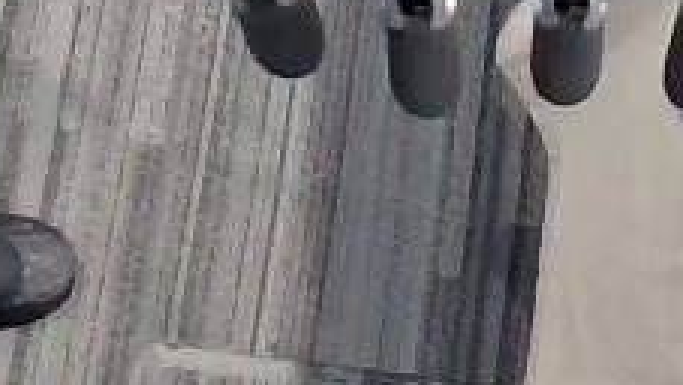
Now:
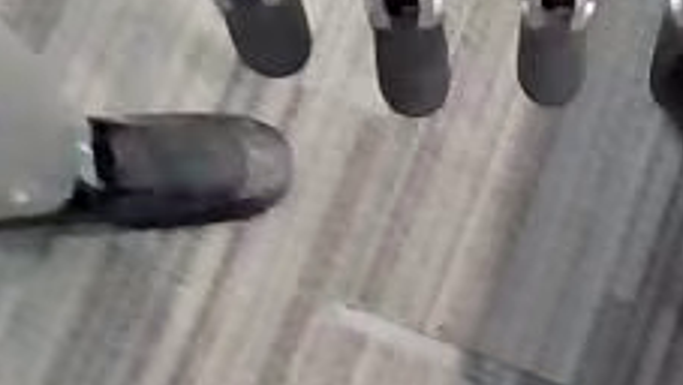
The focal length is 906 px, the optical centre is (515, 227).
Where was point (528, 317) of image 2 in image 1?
[360, 314]
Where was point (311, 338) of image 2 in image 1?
out of view
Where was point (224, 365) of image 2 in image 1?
out of view
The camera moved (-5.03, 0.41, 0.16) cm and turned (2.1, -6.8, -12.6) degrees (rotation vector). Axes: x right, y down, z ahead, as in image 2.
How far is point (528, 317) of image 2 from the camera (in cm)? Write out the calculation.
Match in image 1: (360, 314)
Lens distortion: small
Corrected for the turn = (360, 314) rotated by (-2.1, 6.8, 12.6) degrees = (449, 322)
Disparity in x = 449 - 528 = -79 px
Pixels from centre = 449 - 515 = -66 px
Depth = (focal length × move right - pixels from centre × move ahead) / disparity = (906 × (-5.03) - (-66) × 0.16) / (-79) = (-4557.18 - (-10.56)) / (-79) = -4546.62 / (-79) = 57.6 cm
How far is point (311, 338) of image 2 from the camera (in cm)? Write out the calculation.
Match in image 1: out of view, so can't triangulate
Depth by eye ≈ 54.6 cm
